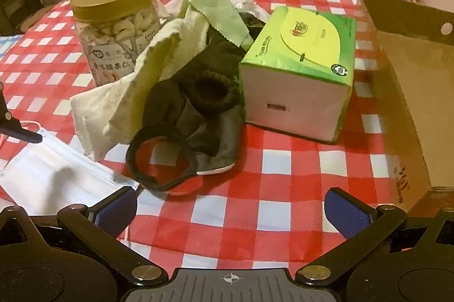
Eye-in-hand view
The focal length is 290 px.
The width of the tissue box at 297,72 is 92 millimetres.
